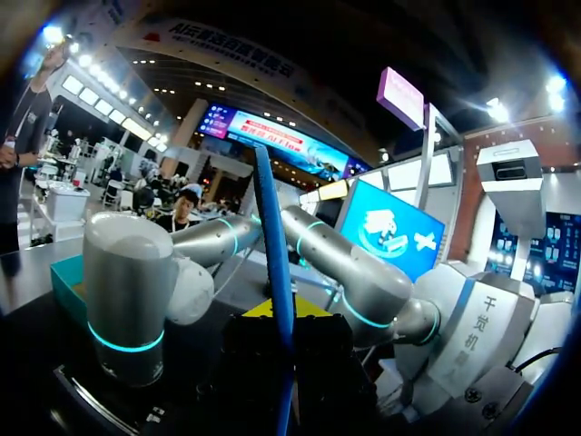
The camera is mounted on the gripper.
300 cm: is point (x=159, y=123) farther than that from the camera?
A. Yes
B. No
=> A.
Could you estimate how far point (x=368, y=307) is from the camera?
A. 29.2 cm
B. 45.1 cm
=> A.
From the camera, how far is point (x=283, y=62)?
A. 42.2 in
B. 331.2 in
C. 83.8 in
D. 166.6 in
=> D.
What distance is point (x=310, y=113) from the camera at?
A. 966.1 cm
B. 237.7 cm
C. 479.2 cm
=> C.
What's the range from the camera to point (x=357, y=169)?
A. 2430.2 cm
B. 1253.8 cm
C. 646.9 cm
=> C.
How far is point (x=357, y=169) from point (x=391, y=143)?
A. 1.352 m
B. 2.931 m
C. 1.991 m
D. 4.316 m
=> C.
